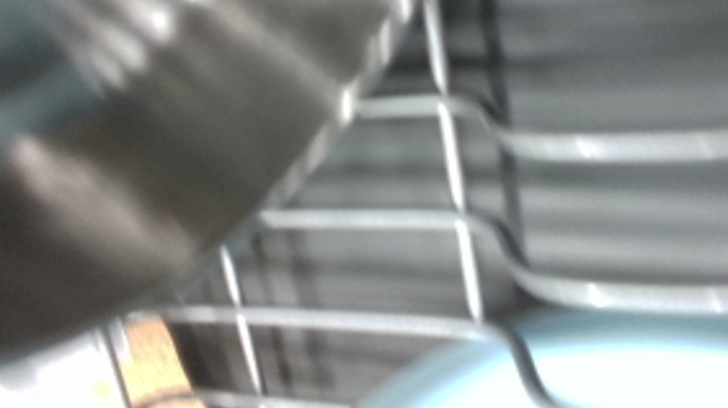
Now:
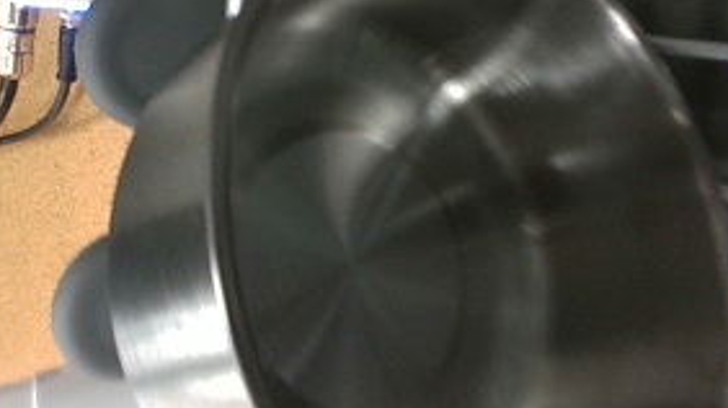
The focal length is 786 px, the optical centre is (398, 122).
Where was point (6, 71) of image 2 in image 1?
out of view
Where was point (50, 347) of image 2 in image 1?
out of view
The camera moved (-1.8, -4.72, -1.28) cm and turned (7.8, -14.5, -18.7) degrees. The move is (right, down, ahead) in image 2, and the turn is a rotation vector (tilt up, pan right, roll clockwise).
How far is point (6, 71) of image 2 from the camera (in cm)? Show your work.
In image 1: out of view, so can't triangulate
Estimated depth ~ 49.0 cm
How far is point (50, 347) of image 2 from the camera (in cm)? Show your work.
In image 1: out of view, so can't triangulate
Estimated depth ~ 58.4 cm
